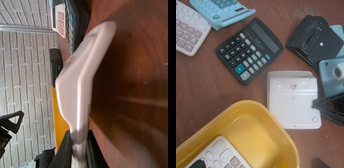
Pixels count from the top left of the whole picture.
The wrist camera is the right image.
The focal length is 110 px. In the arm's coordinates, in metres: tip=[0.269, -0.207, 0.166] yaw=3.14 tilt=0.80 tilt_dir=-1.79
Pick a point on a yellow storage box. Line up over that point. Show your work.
Yellow storage box: pixel (257, 134)
Spot straight below the gripper: (243, 147)
Offset right in the picture ~ 0.031 m
Offset up in the picture ~ 0.024 m
Picture right, in the arm's axes = (cos(yaw), sin(yaw)) = (cos(3.14), sin(3.14)) = (-1.000, 0.002)
Picture up, in the arm's axes = (-sin(yaw), cos(yaw)) = (-0.002, -1.000)
Move = offset right * picture right + offset up * picture up = 0.031 * (-1.000, 0.002) + 0.024 * (-0.002, -1.000) = (-0.031, -0.024) m
Target = tip + move = (0.269, -0.207) + (-0.031, -0.024) = (0.238, -0.231) m
Length of the move = sqrt((-0.031)**2 + (-0.024)**2) = 0.039 m
Lined up already (within 0.02 m)? 0.039 >= 0.02, so no
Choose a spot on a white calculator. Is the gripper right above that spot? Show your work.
White calculator: pixel (292, 103)
Spot straight below the gripper: (243, 147)
Offset right in the picture ~ 0.108 m
Offset up in the picture ~ 0.088 m
Picture right, in the arm's axes = (cos(yaw), sin(yaw)) = (cos(3.14), sin(3.14)) = (-1.000, 0.002)
Picture up, in the arm's axes = (-sin(yaw), cos(yaw)) = (-0.002, -1.000)
Move = offset right * picture right + offset up * picture up = 0.108 * (-1.000, 0.002) + 0.088 * (-0.002, -1.000) = (-0.108, -0.088) m
Target = tip + move = (0.269, -0.207) + (-0.108, -0.088) = (0.161, -0.295) m
Length of the move = sqrt((-0.108)**2 + (-0.088)**2) = 0.139 m
Lined up (within 0.02 m)? 0.139 >= 0.02, so no
